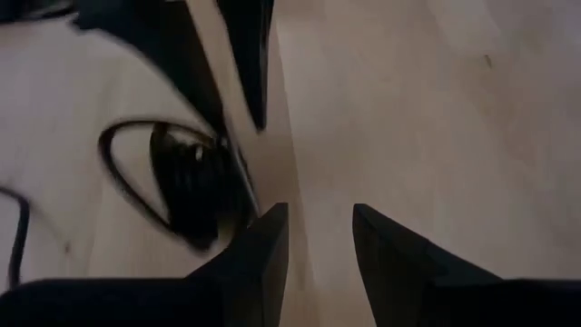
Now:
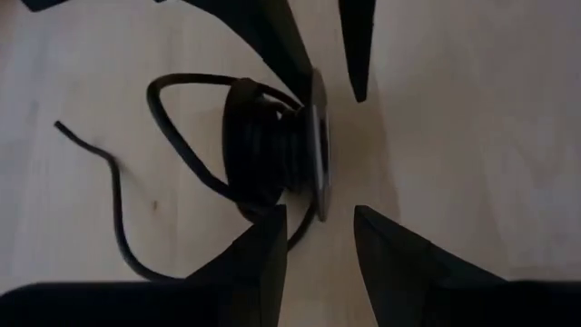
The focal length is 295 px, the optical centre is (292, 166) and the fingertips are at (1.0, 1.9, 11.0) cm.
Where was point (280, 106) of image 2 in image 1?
[199, 144]
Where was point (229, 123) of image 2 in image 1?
[157, 162]
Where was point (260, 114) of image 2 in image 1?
[183, 153]
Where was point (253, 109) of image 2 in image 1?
[177, 148]
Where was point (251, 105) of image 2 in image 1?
[175, 145]
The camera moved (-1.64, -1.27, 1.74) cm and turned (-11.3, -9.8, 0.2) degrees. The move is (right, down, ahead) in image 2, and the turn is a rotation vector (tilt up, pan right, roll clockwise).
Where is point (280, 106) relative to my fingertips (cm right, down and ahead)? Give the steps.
Same point in image 1: (199, 144)
Lens distortion: small
Without the rotation = (199, 144) rotated by (11.3, 9.8, -0.2) degrees = (250, 86)
Shift in x = 250 - 280 = -30 px
Pixels from centre = 250 - 292 = -42 px
Depth = (focal length · move right - pixels from centre · move ahead) / shift = (295 · (-1.64) - (-42) · 1.74) / (-30) = (-483.8 - (-73.08)) / (-30) = -410.72 / (-30) = 13.7 cm
Right of the camera = (x - centre x) · depth / focal length = (280 - 292) · 13.7 / 295 = -0.6 cm
Down from the camera = (y - centre y) · depth / focal length = (106 - 166) · 13.7 / 295 = -2.8 cm
Offset = (right, down, depth) - fingertips = (-0.6, -2.8, 13.7) - (1.0, 1.9, 11.0) = (-1.6, -4.7, 2.7) cm
Between the fingers? no
